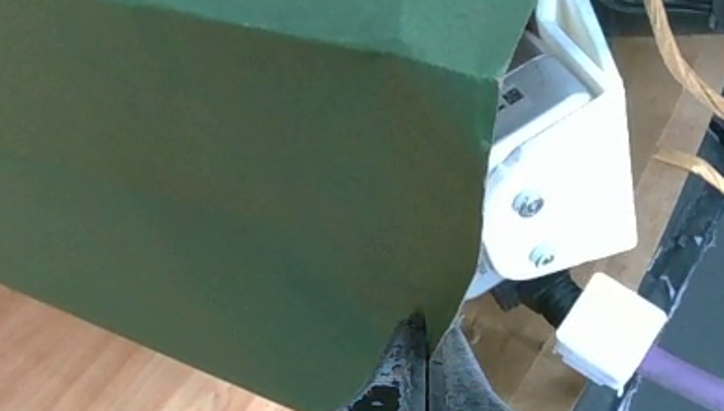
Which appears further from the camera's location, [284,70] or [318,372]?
[318,372]

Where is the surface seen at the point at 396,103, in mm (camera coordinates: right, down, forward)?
(4, -12, 100)

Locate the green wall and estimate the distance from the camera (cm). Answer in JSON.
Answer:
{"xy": [97, 66], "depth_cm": 12.7}

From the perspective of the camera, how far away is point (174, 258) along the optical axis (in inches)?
6.56

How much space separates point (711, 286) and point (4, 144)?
397 millimetres

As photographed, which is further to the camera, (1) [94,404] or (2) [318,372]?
(1) [94,404]

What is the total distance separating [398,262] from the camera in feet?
0.42

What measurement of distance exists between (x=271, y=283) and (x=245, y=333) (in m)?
0.03

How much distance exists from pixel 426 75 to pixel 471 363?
0.151 feet

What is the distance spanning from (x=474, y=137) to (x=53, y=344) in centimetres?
27.9

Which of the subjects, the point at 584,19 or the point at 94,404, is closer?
the point at 584,19

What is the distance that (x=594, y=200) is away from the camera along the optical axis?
6.26 inches

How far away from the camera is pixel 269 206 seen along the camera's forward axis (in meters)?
0.13

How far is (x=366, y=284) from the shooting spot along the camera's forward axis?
13.7 cm

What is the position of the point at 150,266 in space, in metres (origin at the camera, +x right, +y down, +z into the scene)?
(-0.044, 0.013, 0.175)

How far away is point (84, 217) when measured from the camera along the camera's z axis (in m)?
0.17

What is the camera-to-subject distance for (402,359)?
119mm

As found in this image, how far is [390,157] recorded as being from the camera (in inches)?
4.28
